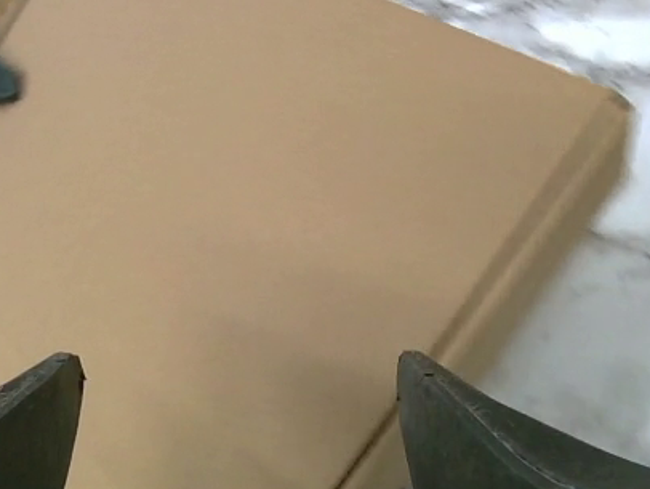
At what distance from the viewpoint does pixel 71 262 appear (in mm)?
237

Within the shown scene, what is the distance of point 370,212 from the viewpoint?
195 millimetres

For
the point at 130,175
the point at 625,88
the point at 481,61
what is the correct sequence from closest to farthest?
the point at 481,61
the point at 130,175
the point at 625,88

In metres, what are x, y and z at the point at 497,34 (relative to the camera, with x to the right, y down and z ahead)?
(0.086, -0.106, 0.335)

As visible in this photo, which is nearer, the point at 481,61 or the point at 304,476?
the point at 304,476

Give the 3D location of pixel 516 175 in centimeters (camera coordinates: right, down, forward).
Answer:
(5.3, -1.9, 18.3)

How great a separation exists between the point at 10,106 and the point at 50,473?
20.7cm

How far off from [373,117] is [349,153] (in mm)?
13

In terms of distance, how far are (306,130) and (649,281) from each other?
6.08 inches

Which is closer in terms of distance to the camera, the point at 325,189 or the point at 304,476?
the point at 304,476

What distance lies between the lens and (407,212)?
19.1 centimetres

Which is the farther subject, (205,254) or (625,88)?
(625,88)

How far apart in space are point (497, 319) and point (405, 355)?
51mm

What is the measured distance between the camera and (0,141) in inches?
10.64

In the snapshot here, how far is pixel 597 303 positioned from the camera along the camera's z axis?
0.884 ft

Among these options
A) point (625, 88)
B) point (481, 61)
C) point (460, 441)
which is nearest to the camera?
point (460, 441)

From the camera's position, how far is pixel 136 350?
213 mm

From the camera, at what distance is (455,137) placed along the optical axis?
0.632 ft

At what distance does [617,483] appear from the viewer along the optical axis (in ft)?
0.240

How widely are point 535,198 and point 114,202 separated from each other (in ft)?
0.488

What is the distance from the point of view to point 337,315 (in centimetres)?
19.0

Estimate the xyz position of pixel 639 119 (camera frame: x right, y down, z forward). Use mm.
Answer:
(135, -53, 287)

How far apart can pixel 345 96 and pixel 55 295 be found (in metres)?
0.133
